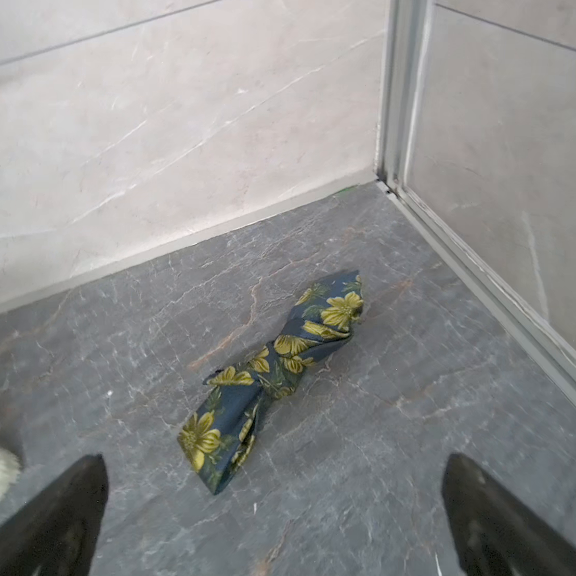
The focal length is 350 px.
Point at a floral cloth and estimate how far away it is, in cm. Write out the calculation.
Position in the image: (220, 430)
Endpoints: (190, 462), (352, 271)
Size in the image = sqrt((352 - 190)**2 + (462 - 271)**2) = 250 px
Actual size ~ 20.2 cm
Depth = focal length * actual size / size in the image = 350 * 20.2 / 250 = 28.3 cm
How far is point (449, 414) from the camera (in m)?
0.27
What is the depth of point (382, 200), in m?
0.44
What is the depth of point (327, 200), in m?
0.45
